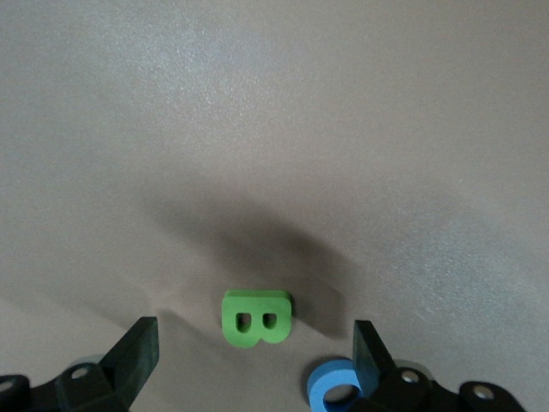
Q: How wide is the small green plastic letter where the fingers would close on it? Report lengths in metres. Return JSON.
A: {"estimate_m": 0.030}
